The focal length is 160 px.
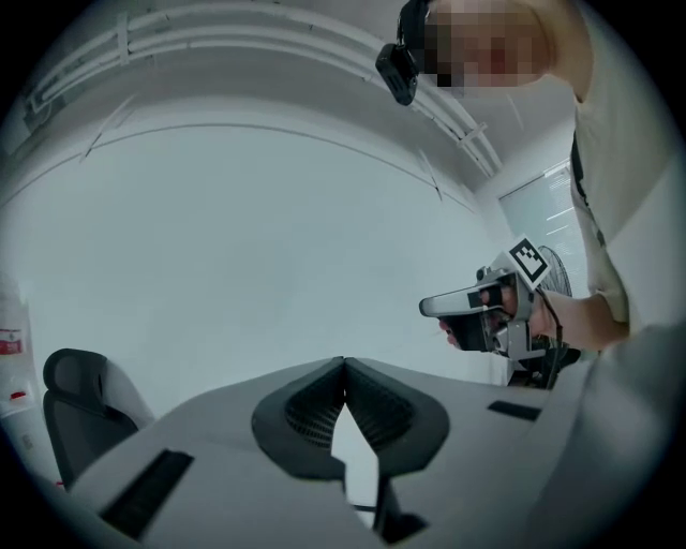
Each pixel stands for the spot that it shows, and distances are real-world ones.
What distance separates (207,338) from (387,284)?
25.79 inches

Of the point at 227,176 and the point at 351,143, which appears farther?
the point at 351,143

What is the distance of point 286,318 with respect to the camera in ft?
1.53

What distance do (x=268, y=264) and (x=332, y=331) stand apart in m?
0.30

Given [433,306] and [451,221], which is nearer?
[433,306]

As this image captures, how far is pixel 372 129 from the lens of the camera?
106.4 centimetres

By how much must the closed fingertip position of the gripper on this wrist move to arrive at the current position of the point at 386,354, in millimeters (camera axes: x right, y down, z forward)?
(160, 251, 464)

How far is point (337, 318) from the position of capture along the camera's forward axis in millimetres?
532

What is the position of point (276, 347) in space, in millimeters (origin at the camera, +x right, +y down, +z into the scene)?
(-194, 213, 430)

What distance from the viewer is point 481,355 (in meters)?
0.90

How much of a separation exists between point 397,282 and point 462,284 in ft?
2.08

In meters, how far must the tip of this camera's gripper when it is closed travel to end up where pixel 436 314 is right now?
0.14

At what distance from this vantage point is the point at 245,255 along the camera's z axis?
0.46 meters

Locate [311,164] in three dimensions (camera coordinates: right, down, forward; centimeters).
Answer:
(-14.5, -51.8, 66.3)

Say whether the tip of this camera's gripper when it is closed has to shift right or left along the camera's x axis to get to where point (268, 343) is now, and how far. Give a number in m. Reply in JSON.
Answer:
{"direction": "left", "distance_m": 0.223}

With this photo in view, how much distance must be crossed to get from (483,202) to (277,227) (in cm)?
260.5

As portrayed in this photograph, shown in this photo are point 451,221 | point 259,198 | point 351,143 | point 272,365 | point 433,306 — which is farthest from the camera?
point 451,221

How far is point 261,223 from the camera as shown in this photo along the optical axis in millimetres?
505

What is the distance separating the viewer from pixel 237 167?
50.9 cm

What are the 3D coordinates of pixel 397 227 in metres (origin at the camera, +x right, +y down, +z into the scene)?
(0.279, -0.243, 0.786)

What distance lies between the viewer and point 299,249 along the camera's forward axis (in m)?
0.54

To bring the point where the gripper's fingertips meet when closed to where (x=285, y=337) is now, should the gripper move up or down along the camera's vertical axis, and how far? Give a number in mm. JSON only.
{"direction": "down", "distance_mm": 132}

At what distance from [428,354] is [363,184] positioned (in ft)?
2.95

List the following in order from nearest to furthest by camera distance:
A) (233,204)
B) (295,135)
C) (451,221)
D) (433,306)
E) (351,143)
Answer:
(433,306), (233,204), (295,135), (351,143), (451,221)

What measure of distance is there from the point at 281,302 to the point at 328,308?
0.15m

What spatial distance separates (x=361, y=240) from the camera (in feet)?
2.18

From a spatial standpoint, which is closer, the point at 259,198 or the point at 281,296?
the point at 281,296
